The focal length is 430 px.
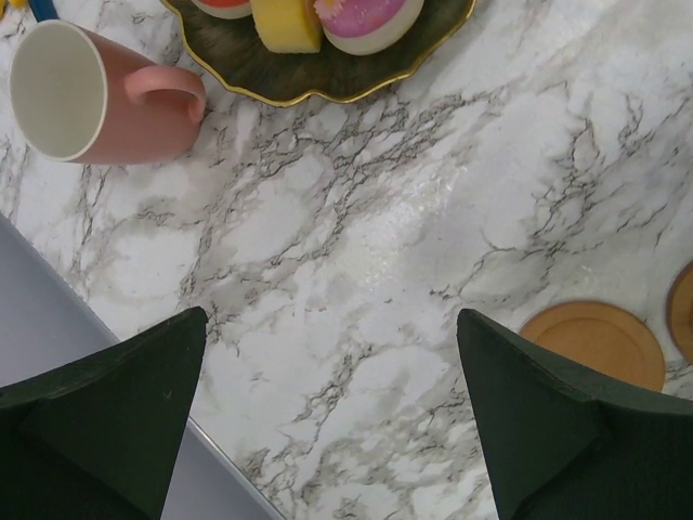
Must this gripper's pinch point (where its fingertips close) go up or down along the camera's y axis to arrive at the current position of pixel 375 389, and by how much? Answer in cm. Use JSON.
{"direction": "down", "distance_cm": 7.9}

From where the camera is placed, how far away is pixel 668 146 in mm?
248

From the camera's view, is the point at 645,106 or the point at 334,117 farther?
the point at 334,117

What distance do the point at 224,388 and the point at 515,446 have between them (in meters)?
0.326

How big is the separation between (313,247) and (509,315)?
0.497 ft

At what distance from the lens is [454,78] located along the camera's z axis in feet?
0.916

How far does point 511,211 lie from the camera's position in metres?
0.281

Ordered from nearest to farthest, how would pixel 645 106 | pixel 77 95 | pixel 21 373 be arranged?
1. pixel 645 106
2. pixel 77 95
3. pixel 21 373

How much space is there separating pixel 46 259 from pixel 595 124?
0.495 meters

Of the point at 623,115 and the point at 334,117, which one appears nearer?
the point at 623,115

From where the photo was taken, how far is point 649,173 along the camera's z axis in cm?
25.3

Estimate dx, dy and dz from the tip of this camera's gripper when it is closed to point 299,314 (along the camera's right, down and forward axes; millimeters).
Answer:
(-34, 21, 195)

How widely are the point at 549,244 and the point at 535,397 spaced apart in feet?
0.701

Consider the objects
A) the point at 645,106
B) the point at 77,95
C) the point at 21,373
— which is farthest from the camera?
the point at 21,373

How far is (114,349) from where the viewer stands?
105 mm

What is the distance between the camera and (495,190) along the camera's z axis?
282 millimetres

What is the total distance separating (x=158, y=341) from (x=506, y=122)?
24.8 cm

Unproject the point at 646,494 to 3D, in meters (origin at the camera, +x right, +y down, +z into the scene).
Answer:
(0.042, 0.032, 0.059)

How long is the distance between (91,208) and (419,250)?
1.017ft

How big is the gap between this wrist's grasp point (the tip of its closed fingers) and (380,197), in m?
0.175

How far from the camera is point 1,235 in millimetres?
468

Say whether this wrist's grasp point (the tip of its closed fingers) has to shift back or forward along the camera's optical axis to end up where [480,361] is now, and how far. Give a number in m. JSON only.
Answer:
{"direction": "back", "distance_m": 0.025}

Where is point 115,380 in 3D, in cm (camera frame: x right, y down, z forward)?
(-5.1, 2.5, 9.2)

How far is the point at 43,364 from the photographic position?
39.2 cm

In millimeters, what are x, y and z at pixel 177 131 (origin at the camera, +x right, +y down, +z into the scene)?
(-128, -99, 312)

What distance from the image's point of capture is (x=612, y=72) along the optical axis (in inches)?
9.88

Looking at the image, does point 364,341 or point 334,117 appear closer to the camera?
point 334,117
